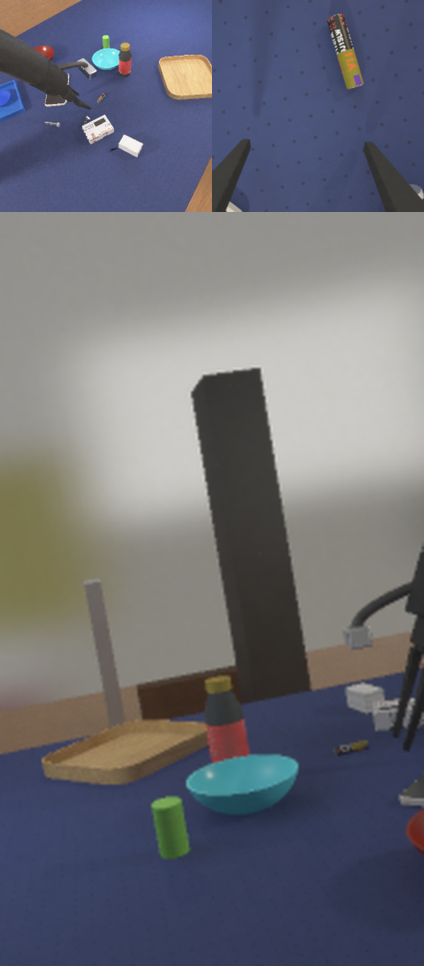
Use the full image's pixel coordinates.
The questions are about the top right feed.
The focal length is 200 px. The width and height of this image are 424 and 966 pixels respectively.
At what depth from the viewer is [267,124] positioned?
0.434ft

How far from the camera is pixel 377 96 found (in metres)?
0.130

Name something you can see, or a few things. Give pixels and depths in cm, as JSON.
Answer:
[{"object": "battery", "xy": [345, 51], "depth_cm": 11.9}]

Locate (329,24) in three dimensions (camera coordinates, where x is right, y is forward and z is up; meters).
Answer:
(0.007, 0.121, 0.049)

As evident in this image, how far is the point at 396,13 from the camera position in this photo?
0.128 m

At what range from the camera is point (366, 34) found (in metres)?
0.129

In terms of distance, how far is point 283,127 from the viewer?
13.2 cm

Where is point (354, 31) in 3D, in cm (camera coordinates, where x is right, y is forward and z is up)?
(2.3, 12.9, 4.7)

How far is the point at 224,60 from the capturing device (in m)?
0.131

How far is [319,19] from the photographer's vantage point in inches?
5.06

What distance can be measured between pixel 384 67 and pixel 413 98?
2.6cm

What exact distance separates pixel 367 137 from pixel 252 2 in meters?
0.116

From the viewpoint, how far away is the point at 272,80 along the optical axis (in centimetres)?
13.1
